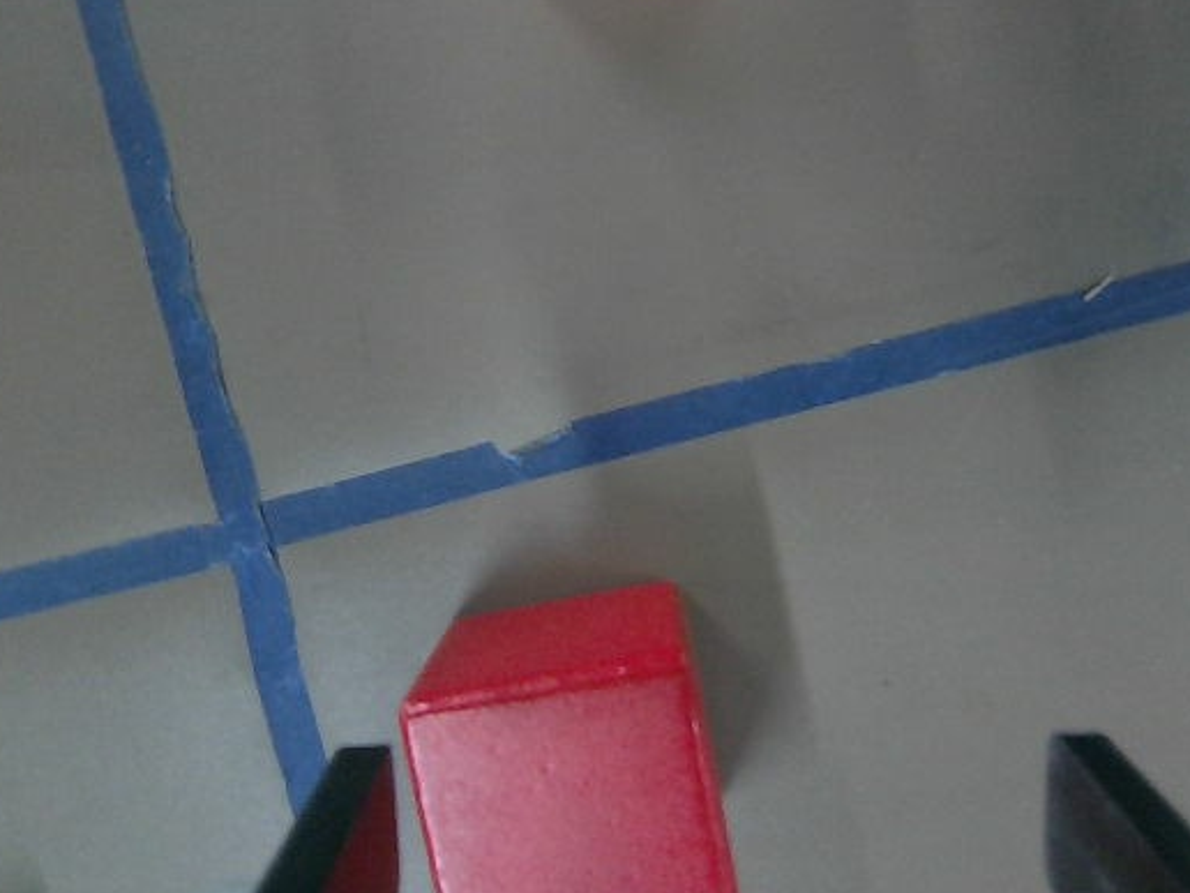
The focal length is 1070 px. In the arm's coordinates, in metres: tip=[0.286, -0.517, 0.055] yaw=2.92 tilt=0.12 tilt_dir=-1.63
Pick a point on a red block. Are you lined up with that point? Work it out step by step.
Red block: pixel (559, 760)
Spot straight below the gripper: (709, 735)
Gap right in the image ≈ -0.025 m
Gap up in the image ≈ -0.004 m
Image right, in the arm's axes = (cos(yaw), sin(yaw)) = (cos(2.92), sin(2.92)) = (-0.976, 0.220)
Image up, in the arm's axes = (-sin(yaw), cos(yaw)) = (-0.220, -0.976)
Move = gap right × image right + gap up × image up = -0.025 × (-0.976, 0.220) + (-0.004) × (-0.220, -0.976) = (0.025, -0.002) m
Goal = tip + move = (0.286, -0.517) + (0.025, -0.002) = (0.311, -0.519) m
Distance to move = √(0.025² + (-0.002)²) = 0.025 m
Lined up (within 0.02 m)? 0.025 ≥ 0.02, so no
